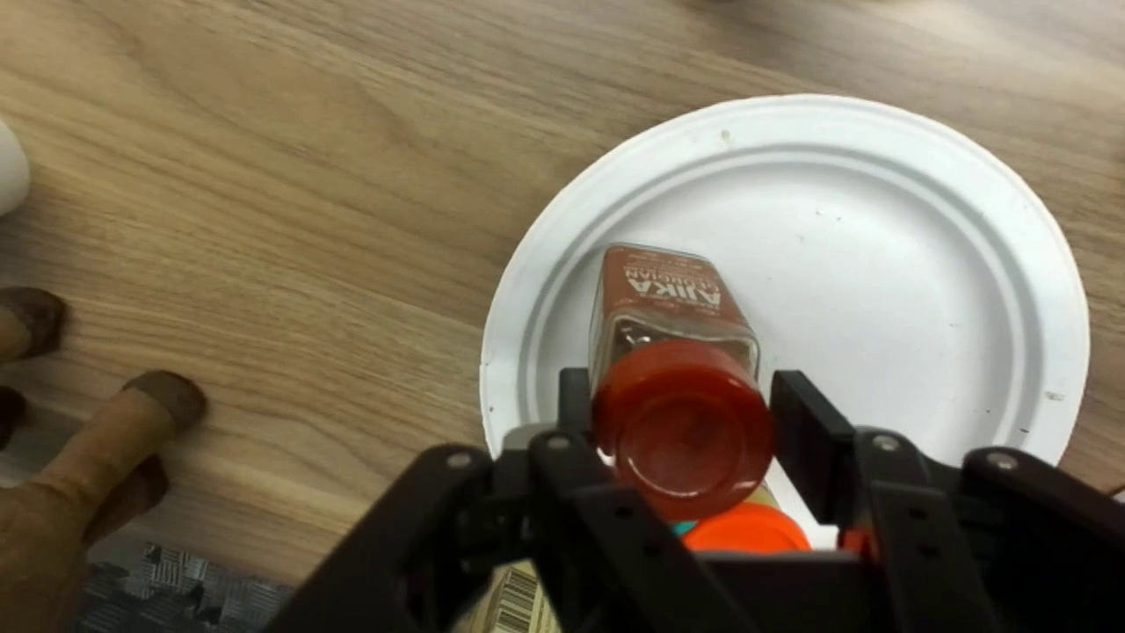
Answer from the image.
Edge to edge, how wide is the jar at pixel [681, 414] (cm)?
Answer: Approximately 4 cm.
Let me know the depth of the white plate at pixel [881, 240]. (in cm)
Answer: Approximately 23 cm.
What's the depth of the jar at pixel [681, 414] in this frame (cm)?
Answer: Approximately 15 cm.
